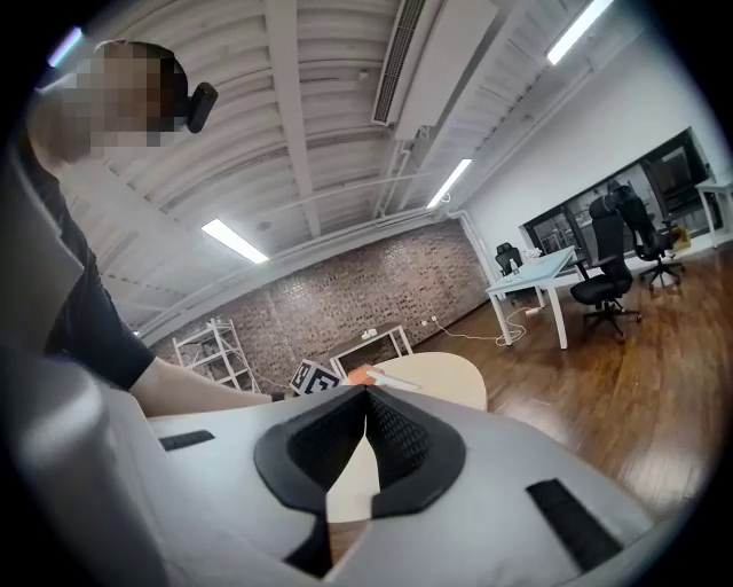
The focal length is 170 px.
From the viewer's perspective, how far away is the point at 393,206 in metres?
3.241

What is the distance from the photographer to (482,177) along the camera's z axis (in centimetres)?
246.3

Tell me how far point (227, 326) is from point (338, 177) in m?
3.161

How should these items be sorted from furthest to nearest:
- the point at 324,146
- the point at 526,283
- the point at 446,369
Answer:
the point at 324,146, the point at 526,283, the point at 446,369

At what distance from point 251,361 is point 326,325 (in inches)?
63.68

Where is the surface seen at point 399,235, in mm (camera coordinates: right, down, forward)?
(692, -1309, 3743)

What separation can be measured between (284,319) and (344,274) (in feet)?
4.661

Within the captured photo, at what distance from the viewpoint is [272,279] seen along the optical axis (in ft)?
9.984

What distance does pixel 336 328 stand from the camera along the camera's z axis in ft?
10.433

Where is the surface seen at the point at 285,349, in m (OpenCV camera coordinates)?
(-1.517, 1.015, 2.936)

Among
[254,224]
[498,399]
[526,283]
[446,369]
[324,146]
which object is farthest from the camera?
[254,224]

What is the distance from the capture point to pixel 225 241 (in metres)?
1.492

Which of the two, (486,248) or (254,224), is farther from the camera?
(486,248)

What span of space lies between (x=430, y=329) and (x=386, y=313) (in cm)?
102.5

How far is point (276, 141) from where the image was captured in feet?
4.246

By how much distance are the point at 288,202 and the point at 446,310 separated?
3.648m

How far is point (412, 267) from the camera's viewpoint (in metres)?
3.670

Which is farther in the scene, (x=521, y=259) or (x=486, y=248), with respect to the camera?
(x=486, y=248)

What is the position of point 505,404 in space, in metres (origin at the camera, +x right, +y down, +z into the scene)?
(1.096, 0.879, 1.027)

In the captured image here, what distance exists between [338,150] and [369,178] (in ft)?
2.591

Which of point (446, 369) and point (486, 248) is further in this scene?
point (486, 248)

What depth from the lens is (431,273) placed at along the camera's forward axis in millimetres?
3736

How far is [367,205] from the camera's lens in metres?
3.063
